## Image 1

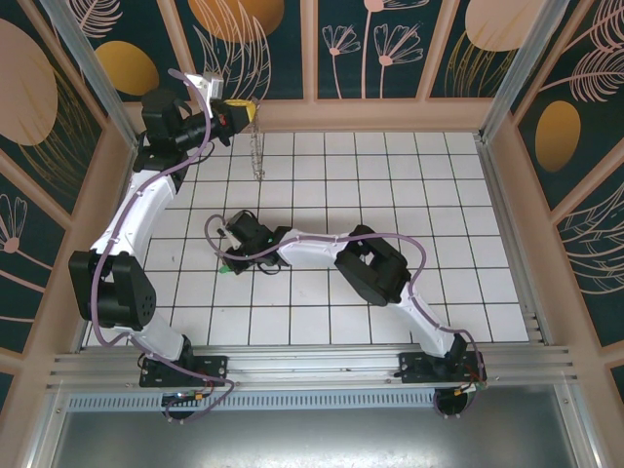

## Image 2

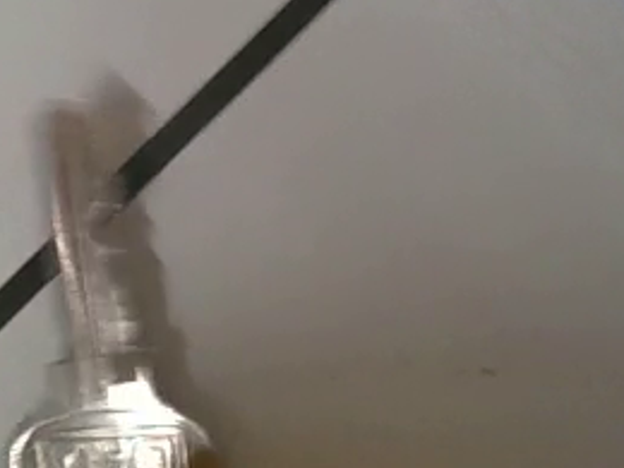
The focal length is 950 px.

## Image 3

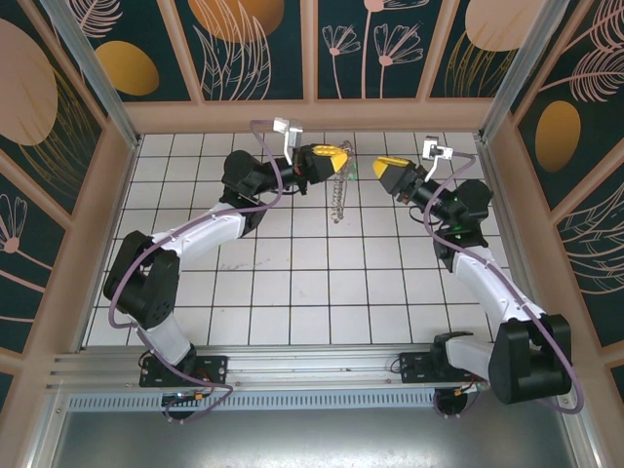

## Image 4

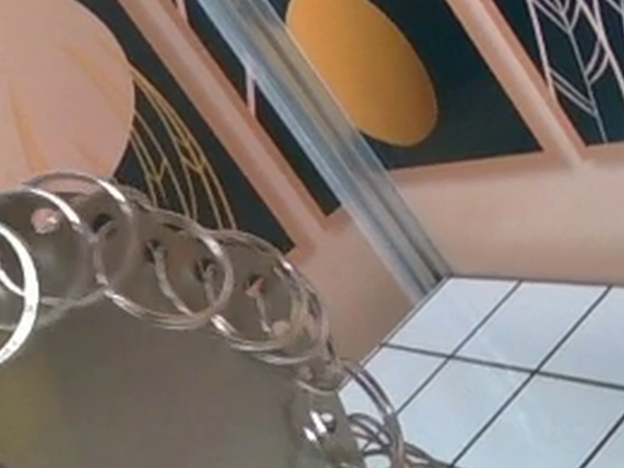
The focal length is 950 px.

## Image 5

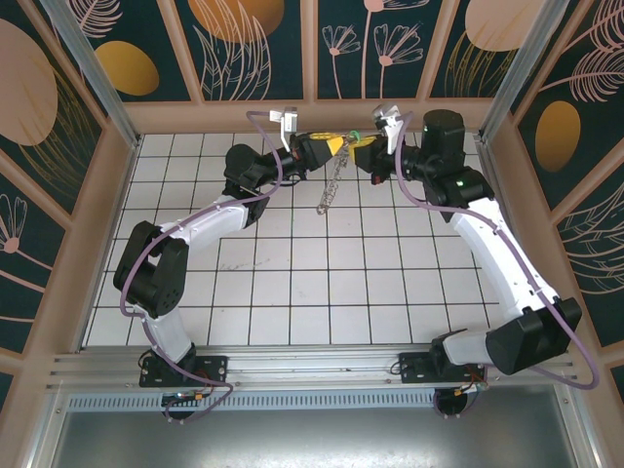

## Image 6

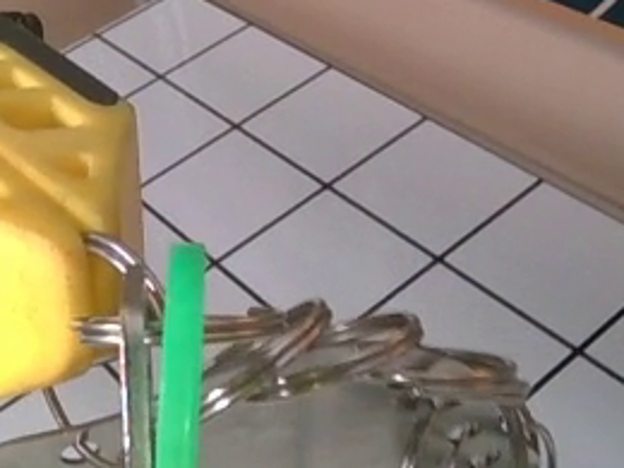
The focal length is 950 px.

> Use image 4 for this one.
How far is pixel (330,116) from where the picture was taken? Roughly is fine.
about 94 centimeters
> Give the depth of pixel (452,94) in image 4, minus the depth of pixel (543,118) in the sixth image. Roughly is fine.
15 centimeters
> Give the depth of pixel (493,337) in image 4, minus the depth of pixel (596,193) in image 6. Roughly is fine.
17 centimeters
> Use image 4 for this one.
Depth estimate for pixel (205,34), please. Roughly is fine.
about 91 centimeters
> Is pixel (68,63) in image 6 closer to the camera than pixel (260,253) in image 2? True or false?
false
